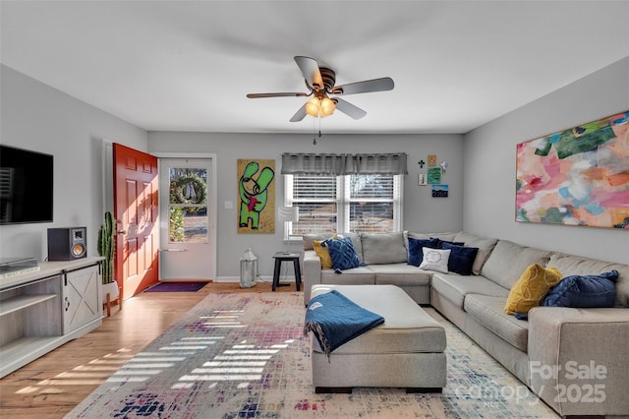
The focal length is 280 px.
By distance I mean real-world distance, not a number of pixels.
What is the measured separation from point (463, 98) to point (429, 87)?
580 millimetres

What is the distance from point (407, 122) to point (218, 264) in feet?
11.8

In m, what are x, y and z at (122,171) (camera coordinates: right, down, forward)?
(-2.44, -0.48, 3.56)

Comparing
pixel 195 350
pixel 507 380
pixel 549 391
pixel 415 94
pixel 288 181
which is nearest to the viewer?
pixel 549 391

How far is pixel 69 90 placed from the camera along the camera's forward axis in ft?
9.46

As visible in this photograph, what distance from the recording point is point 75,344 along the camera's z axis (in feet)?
8.31

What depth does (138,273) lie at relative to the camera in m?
3.95

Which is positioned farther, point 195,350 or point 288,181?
point 288,181

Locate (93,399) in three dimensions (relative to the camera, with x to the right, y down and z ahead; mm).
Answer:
(-1421, 1225, 1810)

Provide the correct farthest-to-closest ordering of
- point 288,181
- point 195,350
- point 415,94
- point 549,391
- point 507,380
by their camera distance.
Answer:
point 288,181 → point 415,94 → point 195,350 → point 507,380 → point 549,391

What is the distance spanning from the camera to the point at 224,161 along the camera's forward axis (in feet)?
14.8

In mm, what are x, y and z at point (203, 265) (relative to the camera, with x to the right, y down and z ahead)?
(-1806, 907, 4590)

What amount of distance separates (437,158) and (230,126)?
3.29m

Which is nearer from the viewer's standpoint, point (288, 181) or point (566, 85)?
point (566, 85)

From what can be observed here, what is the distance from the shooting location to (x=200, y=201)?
180 inches

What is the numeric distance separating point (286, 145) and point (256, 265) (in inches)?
78.1

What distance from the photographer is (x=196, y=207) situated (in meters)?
4.58

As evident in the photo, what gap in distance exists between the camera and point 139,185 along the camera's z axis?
394 centimetres

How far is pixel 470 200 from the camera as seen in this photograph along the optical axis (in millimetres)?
4387

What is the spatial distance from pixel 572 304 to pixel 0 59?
4597 mm

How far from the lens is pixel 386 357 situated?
186 cm

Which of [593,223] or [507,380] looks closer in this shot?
[507,380]

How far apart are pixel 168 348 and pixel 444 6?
3.23 m
